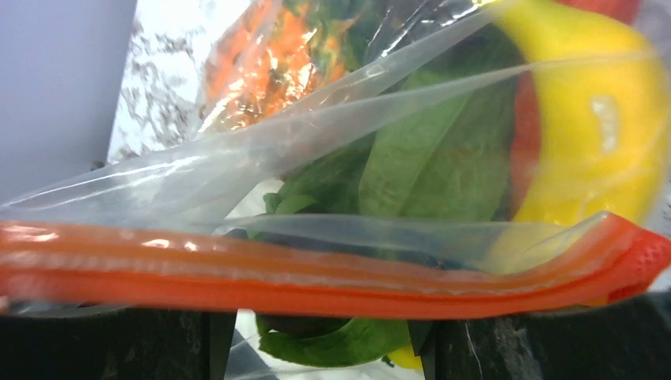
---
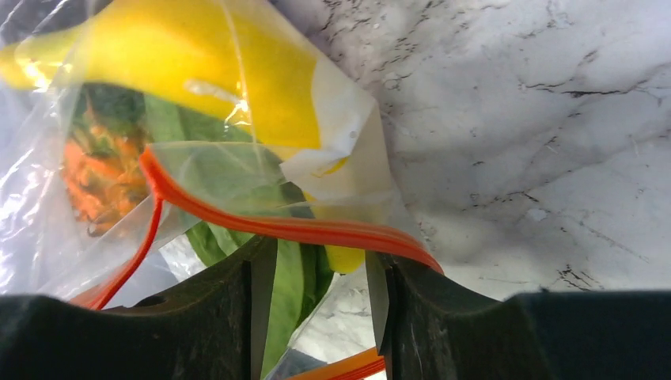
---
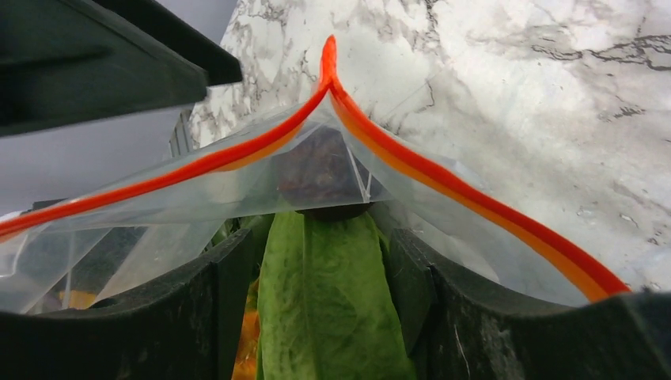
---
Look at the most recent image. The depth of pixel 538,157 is 13.6 centimetres.
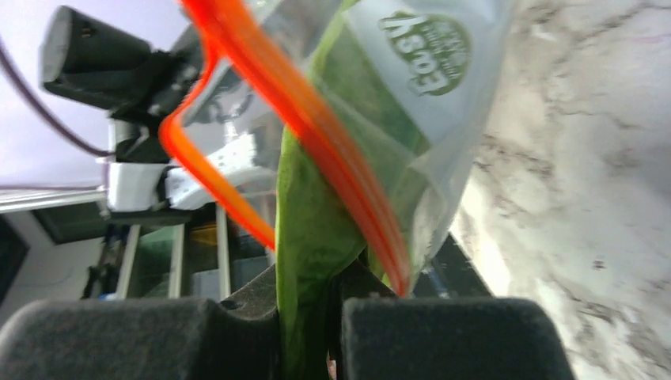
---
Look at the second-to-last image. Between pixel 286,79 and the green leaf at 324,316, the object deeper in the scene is pixel 286,79.
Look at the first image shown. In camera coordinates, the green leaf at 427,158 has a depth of 15.6 centimetres.
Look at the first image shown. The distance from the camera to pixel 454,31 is 15.9 centimetres.
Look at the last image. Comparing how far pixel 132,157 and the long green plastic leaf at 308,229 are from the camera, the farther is pixel 132,157.
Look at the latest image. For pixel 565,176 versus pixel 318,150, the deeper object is pixel 565,176.
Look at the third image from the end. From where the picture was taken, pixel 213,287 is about 8.2 centimetres away.
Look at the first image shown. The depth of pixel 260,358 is 29.9 centimetres.
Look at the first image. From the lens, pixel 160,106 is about 42.5 centimetres away.
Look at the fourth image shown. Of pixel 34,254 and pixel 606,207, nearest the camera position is pixel 606,207.
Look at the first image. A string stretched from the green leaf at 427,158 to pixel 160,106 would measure 38.7 centimetres.
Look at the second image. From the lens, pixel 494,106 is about 11.5 centimetres away.
